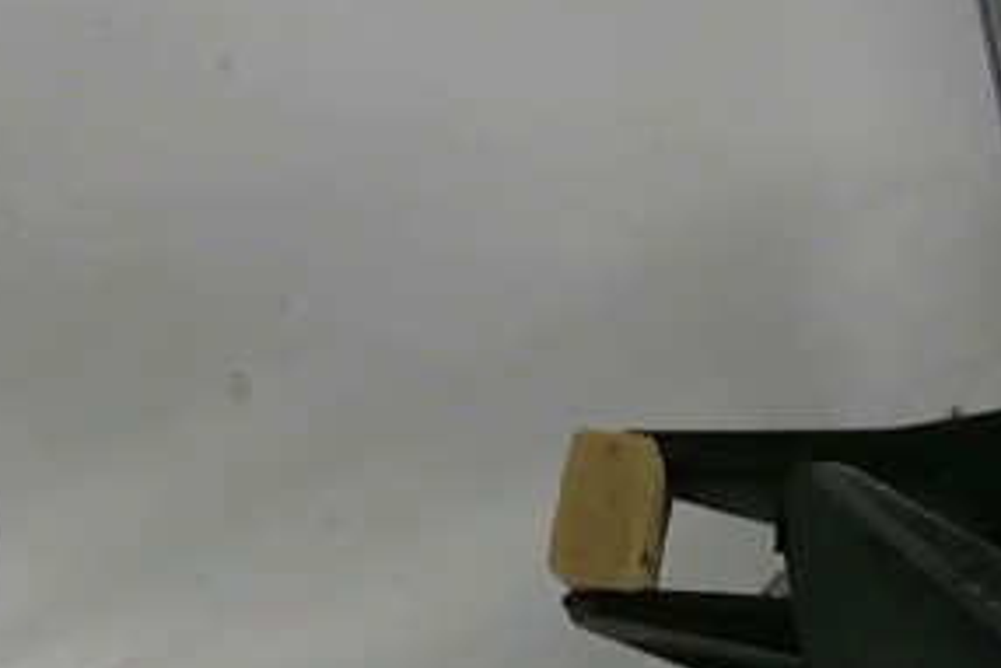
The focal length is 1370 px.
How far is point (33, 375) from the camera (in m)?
0.31
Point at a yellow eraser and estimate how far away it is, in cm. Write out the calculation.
Pixel: (610, 522)
Opposite edges: (609, 431), (609, 589)
Size in pixels = 589 - 431 = 158 px
Physical size ~ 2.3 cm
Distance = focal length * physical size / size in pixels = 1370 * 2.3 / 158 = 19.9 cm
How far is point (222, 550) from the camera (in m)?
0.35
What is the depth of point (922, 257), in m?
0.61
